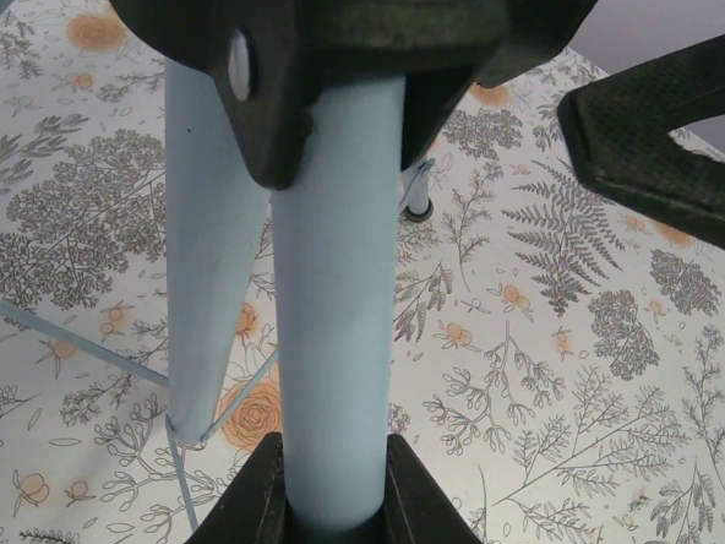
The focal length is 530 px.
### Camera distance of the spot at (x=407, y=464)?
About 3.0 inches.

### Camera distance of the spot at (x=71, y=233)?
About 11.5 inches.

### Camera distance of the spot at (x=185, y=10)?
About 2.3 inches.

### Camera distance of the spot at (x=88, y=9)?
About 15.2 inches.

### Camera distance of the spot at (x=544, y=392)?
About 13.4 inches.

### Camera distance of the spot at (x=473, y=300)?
About 14.1 inches.

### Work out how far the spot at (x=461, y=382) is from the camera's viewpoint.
About 12.8 inches.

